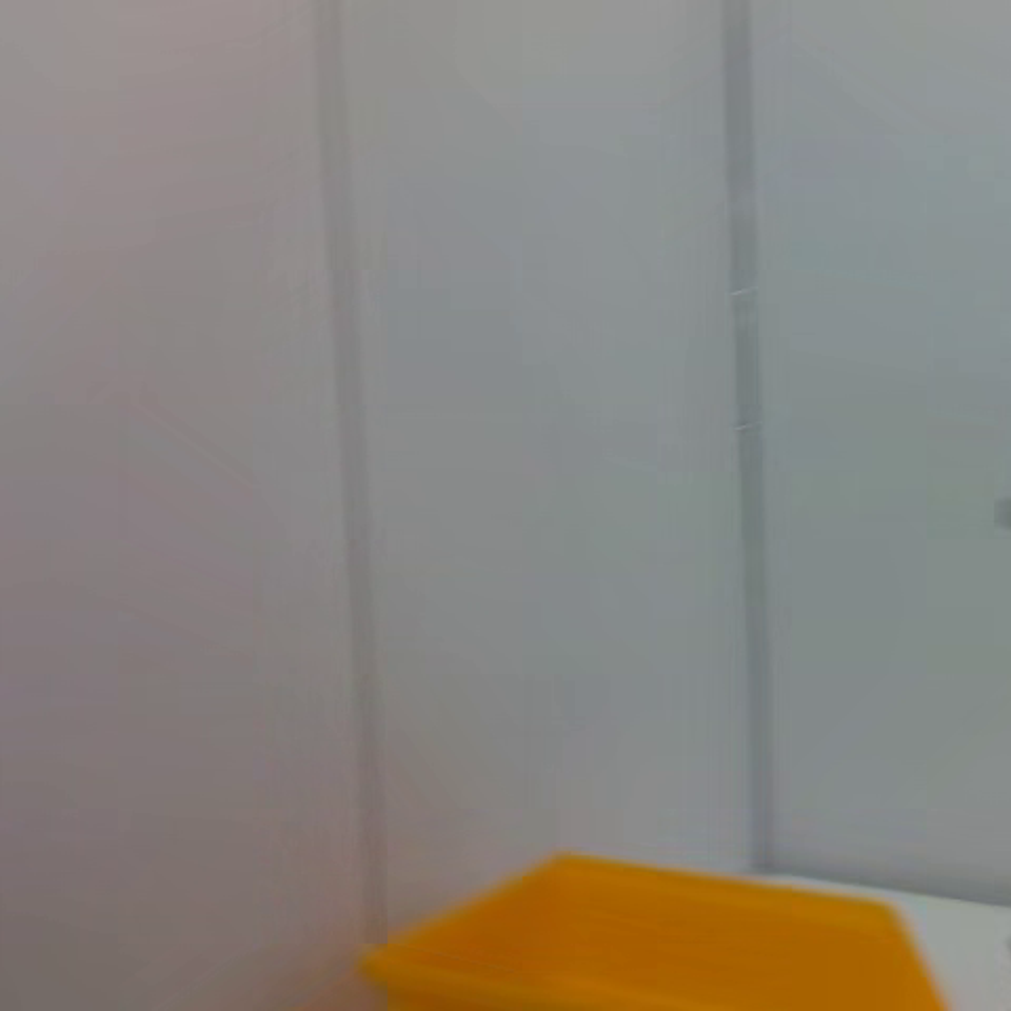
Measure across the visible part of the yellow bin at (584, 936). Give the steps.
True span ≈ 21.9 cm
Edge pixels: (405, 934), (906, 934)
Span in pixels = 906 - 405 = 501 px
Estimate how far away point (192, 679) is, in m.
0.53
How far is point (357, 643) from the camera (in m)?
0.61
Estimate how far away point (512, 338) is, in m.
0.71
